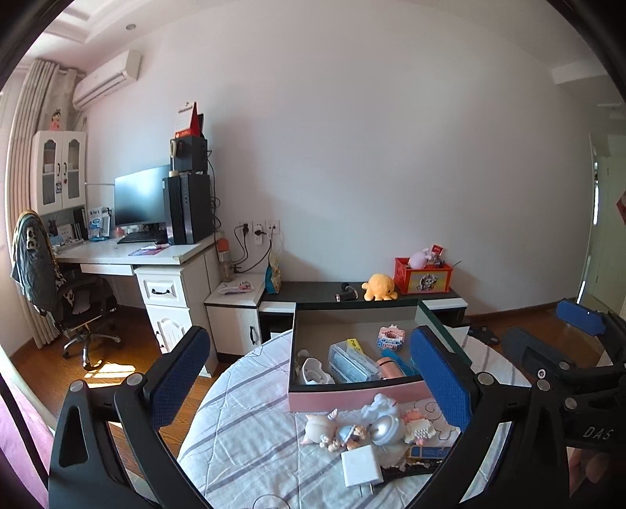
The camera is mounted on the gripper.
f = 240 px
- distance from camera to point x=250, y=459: 0.7 feet
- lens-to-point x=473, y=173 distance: 4.3 feet
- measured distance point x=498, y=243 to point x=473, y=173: 1.9 feet
